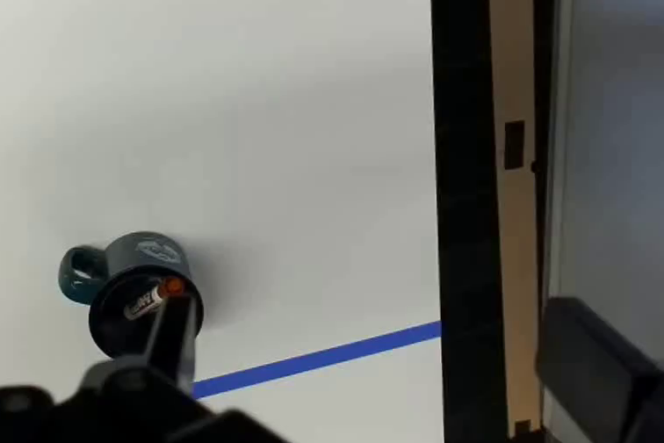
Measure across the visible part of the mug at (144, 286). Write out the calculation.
Actual span ≈ 9.5 cm
Endpoints: (89, 306), (190, 271)
Span in pixels = √((190 − 89)² + (306 − 271)²) = 107 px
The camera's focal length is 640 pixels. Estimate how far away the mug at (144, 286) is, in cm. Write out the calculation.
Depth = focal length × actual span / span in pixels = 640 × 9.5 / 107 = 56.8 cm
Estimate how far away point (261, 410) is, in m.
0.775
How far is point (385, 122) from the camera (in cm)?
65.2
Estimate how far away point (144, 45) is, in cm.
57.6
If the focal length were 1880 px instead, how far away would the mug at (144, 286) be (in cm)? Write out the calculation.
Depth = focal length × actual span / span in pixels = 1880 × 9.5 / 107 = 166.9 cm
